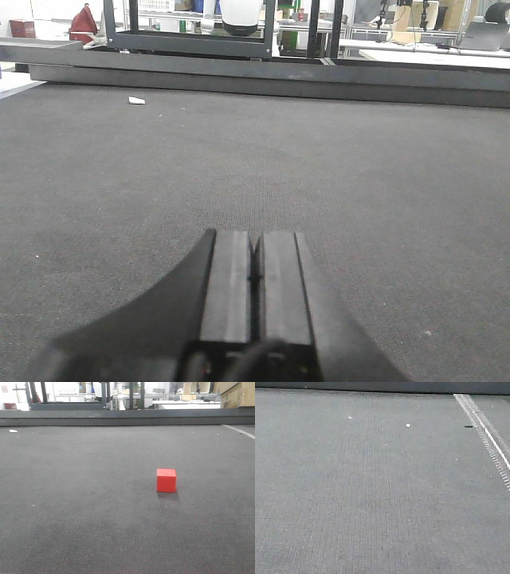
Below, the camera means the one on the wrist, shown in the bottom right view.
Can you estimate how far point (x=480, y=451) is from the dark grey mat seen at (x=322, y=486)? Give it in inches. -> 8.9 inches
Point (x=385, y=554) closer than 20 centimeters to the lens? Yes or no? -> no
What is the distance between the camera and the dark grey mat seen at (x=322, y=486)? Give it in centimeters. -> 51.1 centimeters
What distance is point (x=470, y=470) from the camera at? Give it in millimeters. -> 568 millimeters
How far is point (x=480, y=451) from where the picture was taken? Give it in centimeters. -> 63.2 centimeters
